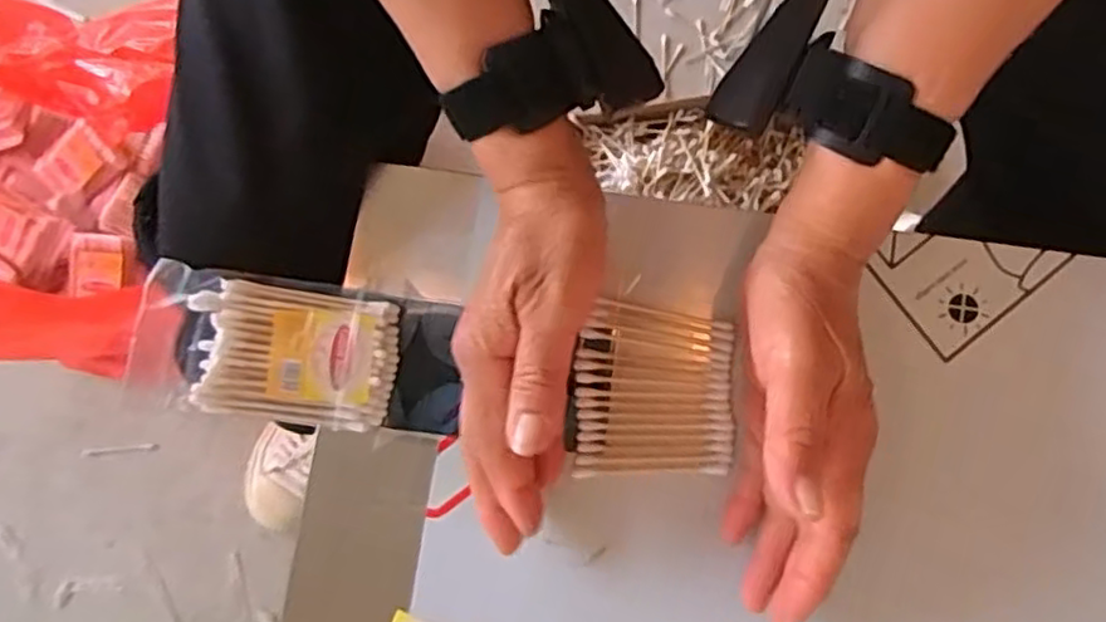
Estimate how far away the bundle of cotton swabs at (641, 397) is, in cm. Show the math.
Edge pixels: (632, 301), (632, 473)
True size ≈ 8.1 cm
Apparent size = 473 - 301 = 172 px
Focal length ≈ 790 px
Distance from the camera = focal length · true size / apparent size = 790 · 8.1 / 172 = 37.2 cm
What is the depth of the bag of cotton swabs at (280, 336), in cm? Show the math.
Edge pixels: (135, 327), (394, 373)
True size ≈ 11.8 cm
Apparent size = √((394 - 135)² + (373 - 327)²) = 263 px
Distance from the camera = focal length · true size / apparent size = 790 · 11.8 / 263 = 35.4 cm
